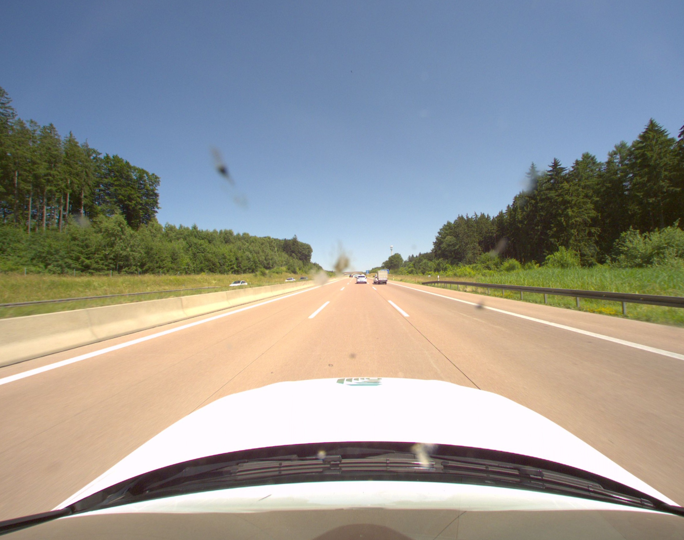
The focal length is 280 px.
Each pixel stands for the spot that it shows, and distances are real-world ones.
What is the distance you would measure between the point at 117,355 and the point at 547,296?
18581mm

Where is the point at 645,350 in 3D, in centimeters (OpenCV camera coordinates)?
(566, 148, 488)

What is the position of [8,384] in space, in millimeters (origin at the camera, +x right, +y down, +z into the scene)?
(-4818, 1637, 4271)

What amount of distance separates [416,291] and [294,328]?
17.4 meters

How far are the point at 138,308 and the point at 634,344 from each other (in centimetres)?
1237

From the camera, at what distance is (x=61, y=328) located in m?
6.42

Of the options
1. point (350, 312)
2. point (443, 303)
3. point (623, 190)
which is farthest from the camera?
point (623, 190)

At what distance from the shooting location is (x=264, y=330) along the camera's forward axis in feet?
25.2

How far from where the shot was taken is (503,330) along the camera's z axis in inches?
274

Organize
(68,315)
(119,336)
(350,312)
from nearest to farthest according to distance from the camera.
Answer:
1. (68,315)
2. (119,336)
3. (350,312)

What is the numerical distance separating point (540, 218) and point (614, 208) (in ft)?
51.9

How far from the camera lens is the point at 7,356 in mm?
5350

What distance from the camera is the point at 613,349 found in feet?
16.5

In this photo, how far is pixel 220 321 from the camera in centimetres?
960

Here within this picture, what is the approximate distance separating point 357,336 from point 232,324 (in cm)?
437

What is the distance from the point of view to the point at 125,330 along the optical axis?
25.9 feet

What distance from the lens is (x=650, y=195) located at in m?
46.5

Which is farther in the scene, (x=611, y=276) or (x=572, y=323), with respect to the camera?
(x=611, y=276)

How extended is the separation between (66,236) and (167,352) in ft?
170

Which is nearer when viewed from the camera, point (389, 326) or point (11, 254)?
point (389, 326)

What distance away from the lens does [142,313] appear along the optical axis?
8.73 meters

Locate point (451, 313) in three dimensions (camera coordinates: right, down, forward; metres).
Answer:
(4.08, 1.59, 10.12)

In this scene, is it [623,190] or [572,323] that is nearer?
[572,323]
